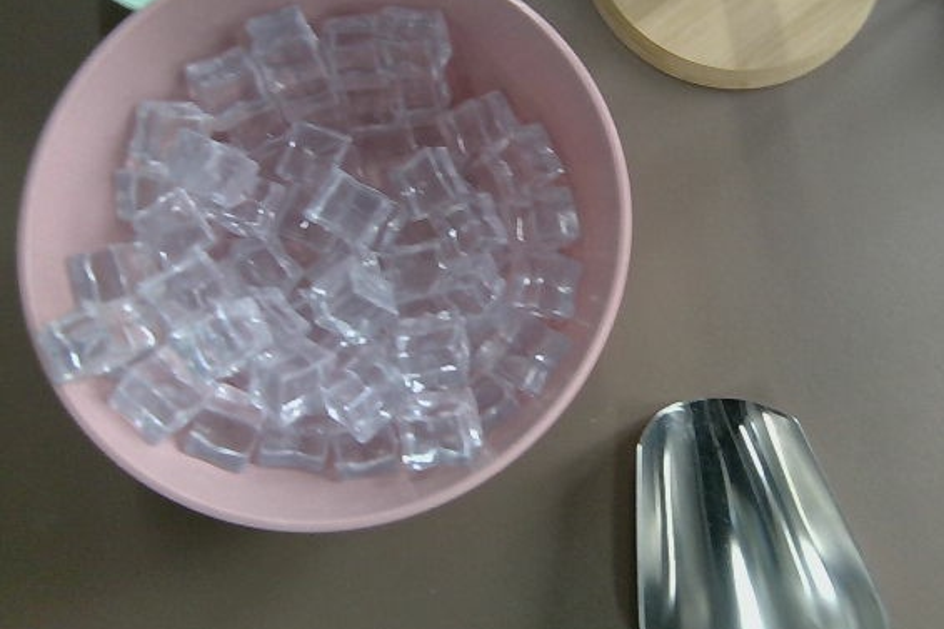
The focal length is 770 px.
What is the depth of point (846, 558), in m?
0.335
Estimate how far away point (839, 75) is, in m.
0.381
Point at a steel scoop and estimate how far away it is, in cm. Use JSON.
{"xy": [751, 566], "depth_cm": 32.6}
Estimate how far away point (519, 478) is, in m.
0.344
